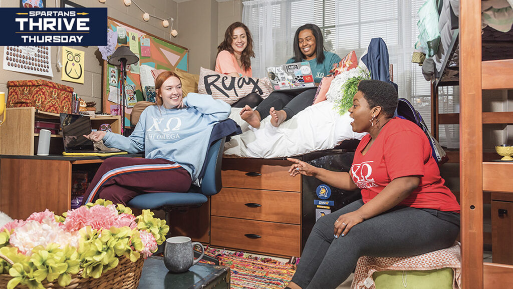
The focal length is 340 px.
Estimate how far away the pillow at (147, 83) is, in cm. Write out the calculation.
Edges: (147, 65), (147, 101)
Physical size: about 32.4 cm
Size in the image = 101 - 65 = 36 px
Distance = focal length * physical size / size in the image = 340 * 32.4 / 36 = 306.0 cm
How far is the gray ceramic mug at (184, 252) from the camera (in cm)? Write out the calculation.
Edges: (163, 254), (204, 254)
Physical size: about 12.3 cm
Size in the image = 204 - 163 = 41 px
Distance = focal length * physical size / size in the image = 340 * 12.3 / 41 = 102.0 cm
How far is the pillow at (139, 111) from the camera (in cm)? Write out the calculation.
Edges: (154, 102), (132, 125)
Physical size: about 25.2 cm
Size in the image = sqrt((154 - 132)^2 + (125 - 102)^2) = 32 px
Distance = focal length * physical size / size in the image = 340 * 25.2 / 32 = 267.8 cm
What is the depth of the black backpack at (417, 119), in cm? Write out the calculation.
Edges: (397, 103), (446, 158)
Physical size: about 41.2 cm
Size in the image = sqrt((446 - 397)^2 + (158 - 103)^2) = 74 px
Distance = focal length * physical size / size in the image = 340 * 41.2 / 74 = 189.3 cm
